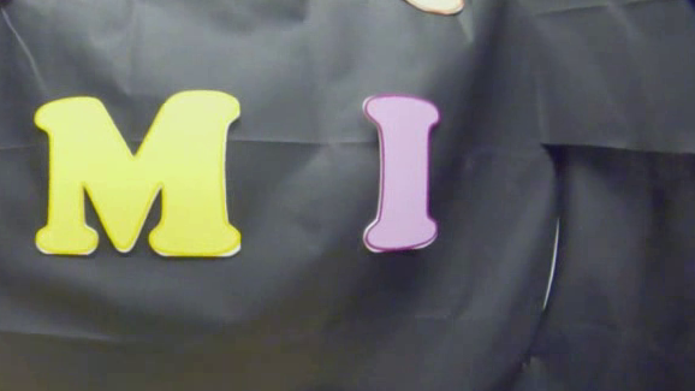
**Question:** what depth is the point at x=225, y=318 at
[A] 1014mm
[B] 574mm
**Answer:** [B]

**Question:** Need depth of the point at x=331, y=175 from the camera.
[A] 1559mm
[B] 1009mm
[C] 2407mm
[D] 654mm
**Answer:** [D]

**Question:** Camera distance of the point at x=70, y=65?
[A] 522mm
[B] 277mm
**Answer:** [A]

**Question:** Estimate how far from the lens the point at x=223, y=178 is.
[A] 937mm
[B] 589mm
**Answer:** [B]

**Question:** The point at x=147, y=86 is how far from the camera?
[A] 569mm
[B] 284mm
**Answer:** [A]

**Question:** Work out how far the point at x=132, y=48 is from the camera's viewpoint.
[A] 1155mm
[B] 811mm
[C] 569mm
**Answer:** [C]

